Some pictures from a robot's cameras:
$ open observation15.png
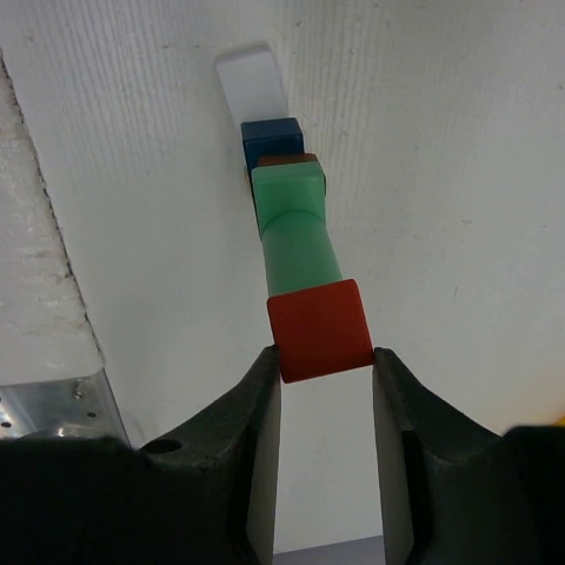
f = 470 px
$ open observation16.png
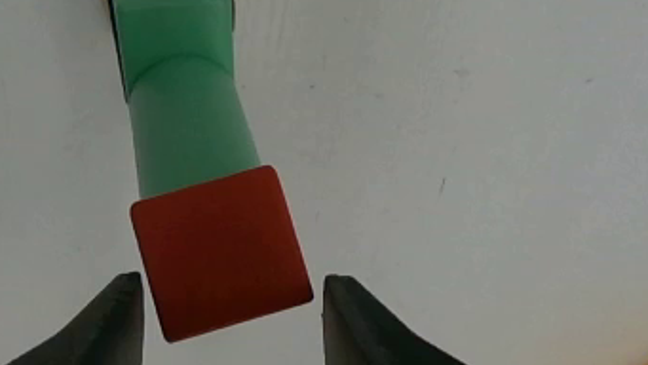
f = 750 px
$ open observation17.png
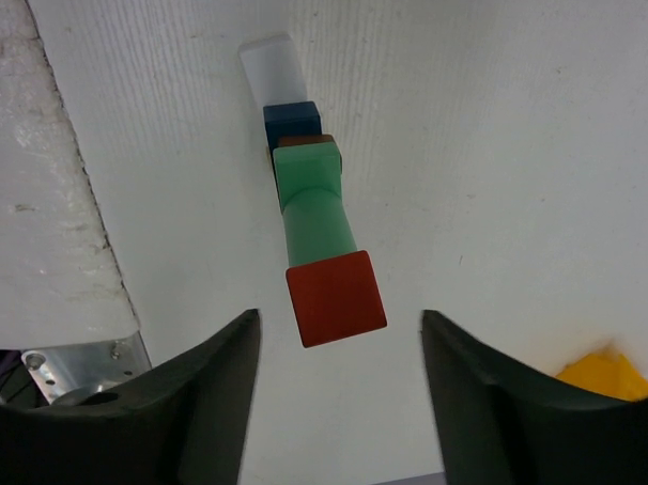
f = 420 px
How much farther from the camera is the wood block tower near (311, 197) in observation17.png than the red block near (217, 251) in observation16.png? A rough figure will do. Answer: 0.05 m
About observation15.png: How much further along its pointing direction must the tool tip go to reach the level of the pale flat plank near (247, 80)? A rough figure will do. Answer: ~0.15 m
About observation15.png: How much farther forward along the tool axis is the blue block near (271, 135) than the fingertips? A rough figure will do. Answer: ~0.12 m
